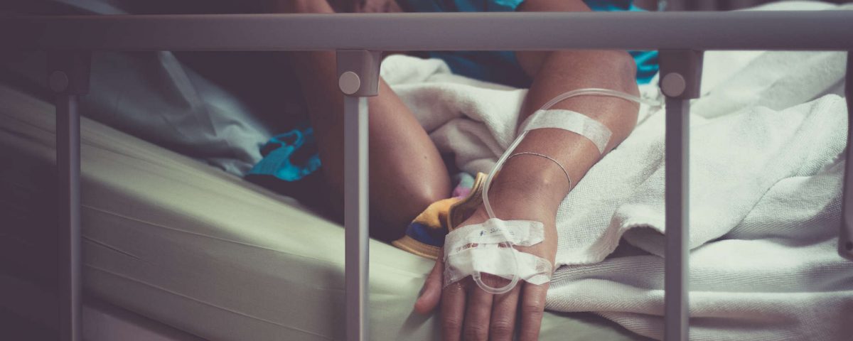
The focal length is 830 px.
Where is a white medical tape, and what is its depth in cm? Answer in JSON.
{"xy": [495, 251], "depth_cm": 65.7}
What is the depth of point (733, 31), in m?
0.584
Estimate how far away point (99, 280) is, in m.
0.729
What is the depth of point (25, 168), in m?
0.739
